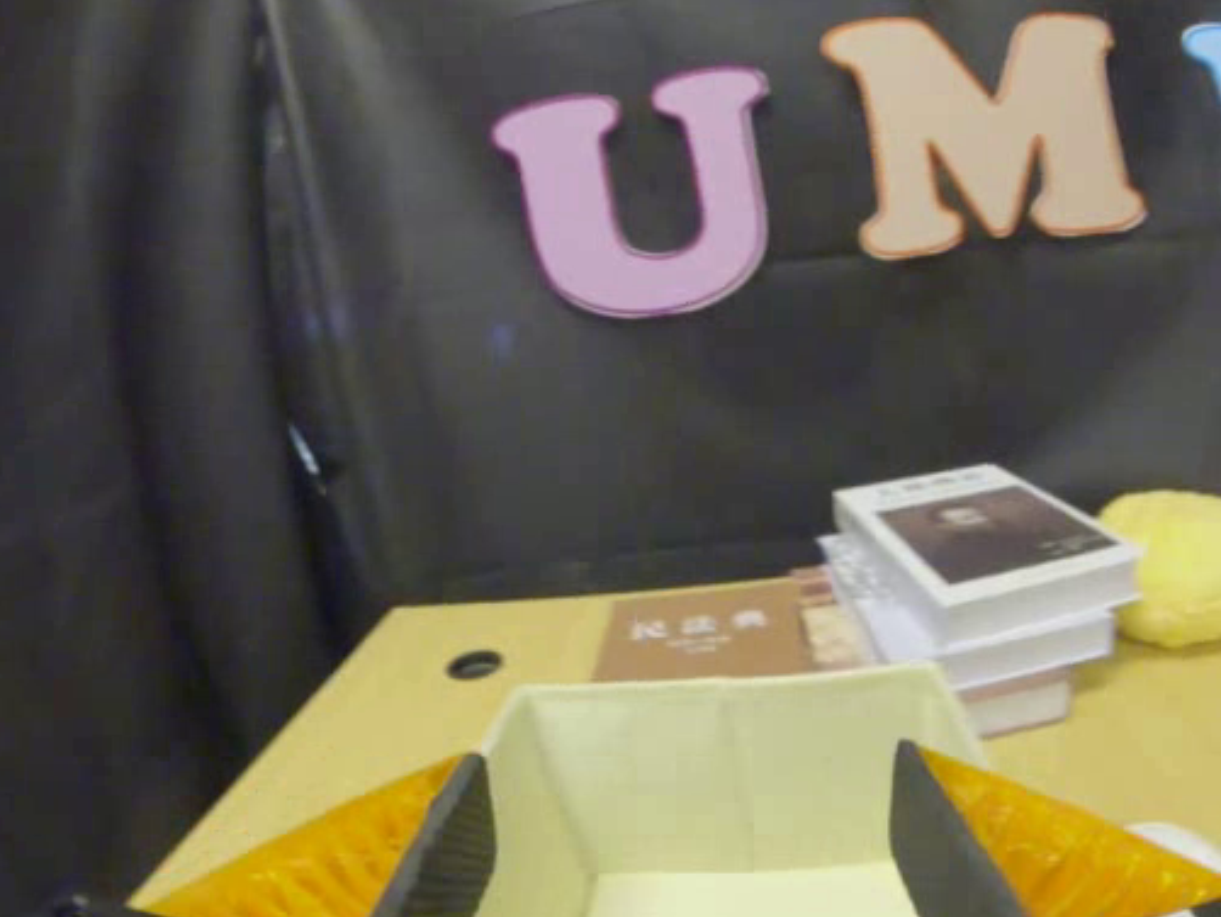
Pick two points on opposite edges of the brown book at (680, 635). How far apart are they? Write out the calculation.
Physical size ≈ 18.1 cm
Edges: (600, 644), (806, 623)
Size in the image = √((806 - 600)² + (644 - 623)²) = 207 px
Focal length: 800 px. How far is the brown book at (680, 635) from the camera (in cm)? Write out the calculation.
Distance = focal length × physical size / size in the image = 800 × 18.1 / 207 = 70.0 cm
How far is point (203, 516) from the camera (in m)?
0.785
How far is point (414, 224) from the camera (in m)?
0.910
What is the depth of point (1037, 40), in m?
0.806
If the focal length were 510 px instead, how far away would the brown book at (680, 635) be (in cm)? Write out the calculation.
Distance = focal length × physical size / size in the image = 510 × 18.1 / 207 = 44.6 cm
